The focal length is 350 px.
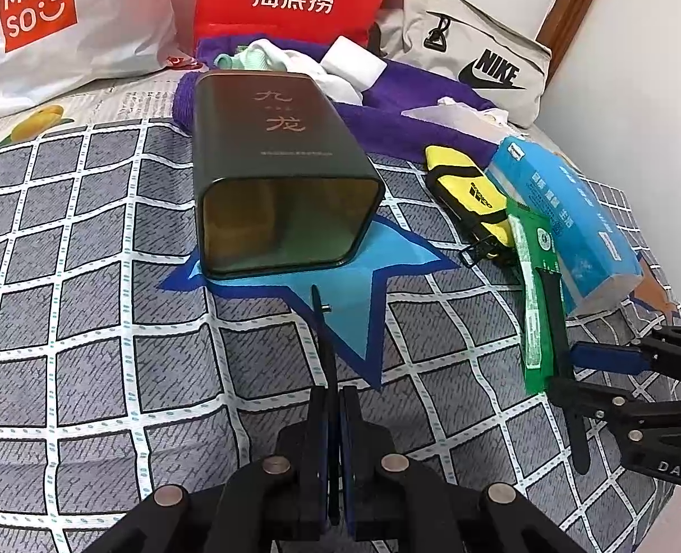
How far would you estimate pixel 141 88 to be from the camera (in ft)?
0.88

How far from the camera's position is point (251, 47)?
0.789ft

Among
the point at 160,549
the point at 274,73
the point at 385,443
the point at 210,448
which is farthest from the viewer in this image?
the point at 274,73

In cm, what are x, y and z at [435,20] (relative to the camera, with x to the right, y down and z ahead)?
(13.8, -37.3, 38.3)

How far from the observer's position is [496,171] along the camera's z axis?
0.934 ft

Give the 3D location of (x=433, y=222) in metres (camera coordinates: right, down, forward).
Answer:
(0.065, -0.038, 0.235)

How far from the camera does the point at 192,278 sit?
0.507ft

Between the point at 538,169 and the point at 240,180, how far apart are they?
0.24 m

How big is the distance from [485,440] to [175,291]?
0.542 ft

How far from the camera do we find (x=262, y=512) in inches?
2.16

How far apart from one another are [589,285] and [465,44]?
39.5 cm

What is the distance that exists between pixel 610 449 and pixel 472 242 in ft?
0.61

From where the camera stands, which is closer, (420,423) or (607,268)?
(420,423)

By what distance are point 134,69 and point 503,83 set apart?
50.7 cm

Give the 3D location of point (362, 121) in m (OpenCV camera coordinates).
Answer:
(0.017, -0.118, 0.243)

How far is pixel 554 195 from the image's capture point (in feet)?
0.74

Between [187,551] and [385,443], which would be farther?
[385,443]

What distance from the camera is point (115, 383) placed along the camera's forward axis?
0.368 feet

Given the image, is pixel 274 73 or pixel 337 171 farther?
pixel 274 73

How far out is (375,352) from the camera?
15.8 cm

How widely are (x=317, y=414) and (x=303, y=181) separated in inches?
3.41

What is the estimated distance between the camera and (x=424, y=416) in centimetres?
14.2

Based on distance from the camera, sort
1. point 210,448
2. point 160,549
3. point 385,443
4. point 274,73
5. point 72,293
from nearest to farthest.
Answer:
point 160,549 < point 385,443 < point 210,448 < point 72,293 < point 274,73
